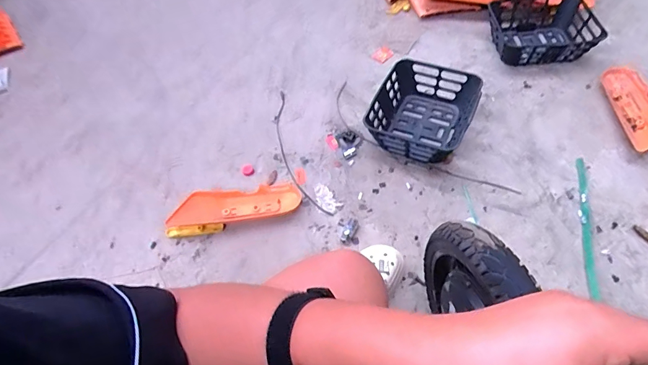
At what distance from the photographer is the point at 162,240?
3.464 ft

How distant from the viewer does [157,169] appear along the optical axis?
3.956 feet

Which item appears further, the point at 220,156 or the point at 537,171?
the point at 220,156

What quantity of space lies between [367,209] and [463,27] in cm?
92.2

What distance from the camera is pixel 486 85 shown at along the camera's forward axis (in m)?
1.31

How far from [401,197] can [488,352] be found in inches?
34.65

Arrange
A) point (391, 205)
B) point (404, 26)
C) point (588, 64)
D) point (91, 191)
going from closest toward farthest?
1. point (391, 205)
2. point (91, 191)
3. point (588, 64)
4. point (404, 26)

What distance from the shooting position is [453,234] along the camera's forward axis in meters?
0.62

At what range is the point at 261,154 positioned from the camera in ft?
3.94

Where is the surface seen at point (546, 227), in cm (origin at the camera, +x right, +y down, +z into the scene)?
(57.3, 11.5, 97.7)

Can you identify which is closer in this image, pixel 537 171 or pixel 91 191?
pixel 537 171

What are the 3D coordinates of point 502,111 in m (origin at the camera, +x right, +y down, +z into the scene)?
(0.580, -0.229, 1.238)

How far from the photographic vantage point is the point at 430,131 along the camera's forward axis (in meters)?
1.20

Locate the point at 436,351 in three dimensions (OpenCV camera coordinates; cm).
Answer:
(6.3, 9.4, 21.5)

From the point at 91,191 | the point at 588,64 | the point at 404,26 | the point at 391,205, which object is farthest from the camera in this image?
the point at 404,26

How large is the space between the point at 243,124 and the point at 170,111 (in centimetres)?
25.0

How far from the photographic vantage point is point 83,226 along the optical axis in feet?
3.91

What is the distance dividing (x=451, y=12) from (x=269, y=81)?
0.79 metres

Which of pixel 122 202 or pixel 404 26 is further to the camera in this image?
pixel 404 26

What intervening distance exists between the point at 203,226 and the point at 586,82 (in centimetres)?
130.9

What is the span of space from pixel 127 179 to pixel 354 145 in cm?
68.8

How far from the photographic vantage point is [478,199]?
1047mm

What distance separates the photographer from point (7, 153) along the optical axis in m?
1.33
